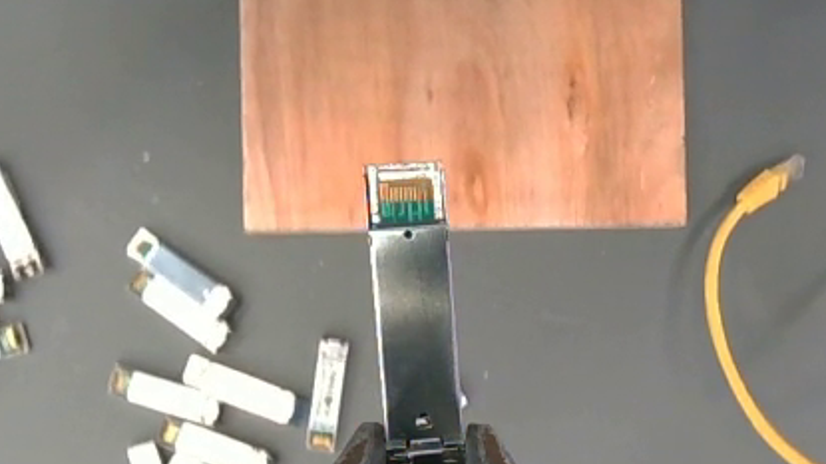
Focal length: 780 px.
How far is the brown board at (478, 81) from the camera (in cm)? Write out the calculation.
Physical size ≈ 22.0 cm
Endpoints: (242, 85), (682, 79)
Size in pixels = √((682 - 242)² + (85 - 79)²) = 440 px
Depth = focal length × physical size / size in pixels = 780 × 22.0 / 440 = 39.0 cm
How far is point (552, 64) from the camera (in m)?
0.389
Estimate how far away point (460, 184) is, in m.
0.386
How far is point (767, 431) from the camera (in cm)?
33.3
